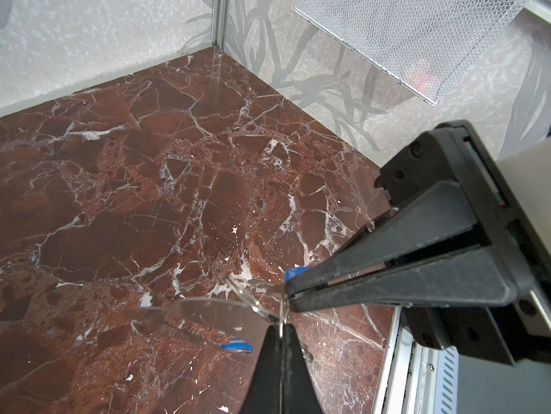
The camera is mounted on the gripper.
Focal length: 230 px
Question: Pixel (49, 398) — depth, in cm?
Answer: Seen from the camera, pixel (49, 398) lies at a depth of 24.5 centimeters.

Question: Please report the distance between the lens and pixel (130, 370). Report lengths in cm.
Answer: Seen from the camera, pixel (130, 370) lies at a depth of 27.4 centimeters.

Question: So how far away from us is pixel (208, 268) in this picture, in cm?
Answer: Measured from the camera, pixel (208, 268) is 35.7 centimeters away.

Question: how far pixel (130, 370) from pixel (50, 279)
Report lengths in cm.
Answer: The vector from pixel (130, 370) to pixel (50, 279) has a length of 14.6 centimeters.

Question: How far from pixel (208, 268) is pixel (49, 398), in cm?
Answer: Straight-line distance, pixel (49, 398) to pixel (208, 268): 19.7 centimeters.

